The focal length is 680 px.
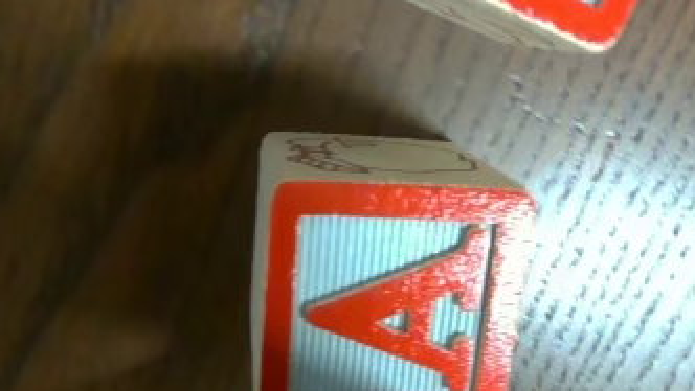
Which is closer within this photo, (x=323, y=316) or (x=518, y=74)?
(x=323, y=316)

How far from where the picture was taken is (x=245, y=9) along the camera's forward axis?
9.5 cm

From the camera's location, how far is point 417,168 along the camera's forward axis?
83 mm

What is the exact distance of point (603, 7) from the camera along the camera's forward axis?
0.07m

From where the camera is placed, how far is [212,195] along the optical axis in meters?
0.10

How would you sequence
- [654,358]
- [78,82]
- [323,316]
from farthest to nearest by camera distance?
[654,358], [78,82], [323,316]

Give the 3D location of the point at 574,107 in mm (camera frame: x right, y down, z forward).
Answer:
(36, -14, 106)

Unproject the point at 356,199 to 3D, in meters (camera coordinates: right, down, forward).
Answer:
(0.001, 0.000, 0.072)

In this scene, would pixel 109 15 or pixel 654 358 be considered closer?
pixel 109 15

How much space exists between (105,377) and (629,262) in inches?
3.45

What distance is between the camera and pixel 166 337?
0.346 feet

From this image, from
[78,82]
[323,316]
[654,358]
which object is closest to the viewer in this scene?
[323,316]

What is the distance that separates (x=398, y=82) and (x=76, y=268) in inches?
2.15

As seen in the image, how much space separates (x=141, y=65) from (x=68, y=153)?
0.02m

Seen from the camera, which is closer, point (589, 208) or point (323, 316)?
point (323, 316)

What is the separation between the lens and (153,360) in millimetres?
106

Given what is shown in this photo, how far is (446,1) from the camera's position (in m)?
0.08

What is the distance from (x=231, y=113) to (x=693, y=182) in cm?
7.8

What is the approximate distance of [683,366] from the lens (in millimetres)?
123

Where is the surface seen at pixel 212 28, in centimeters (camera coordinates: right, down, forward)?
(-1.9, -2.3, 9.5)

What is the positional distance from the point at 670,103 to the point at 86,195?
0.09m

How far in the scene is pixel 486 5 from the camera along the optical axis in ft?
0.24
